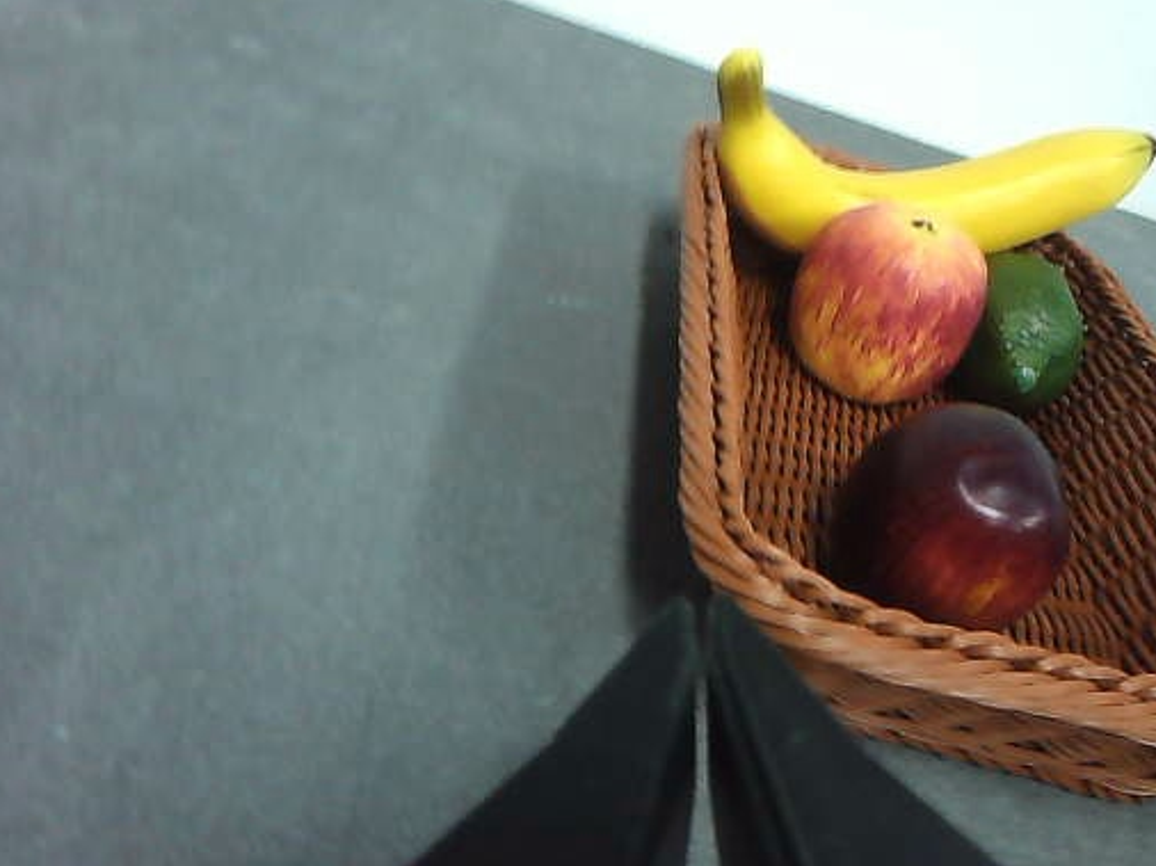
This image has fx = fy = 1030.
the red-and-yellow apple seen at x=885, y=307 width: 6.6cm.
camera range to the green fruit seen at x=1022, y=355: 39.4cm.
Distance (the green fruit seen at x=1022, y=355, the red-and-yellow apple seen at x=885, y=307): 6.8cm.
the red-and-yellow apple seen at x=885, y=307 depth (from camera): 36.2cm.
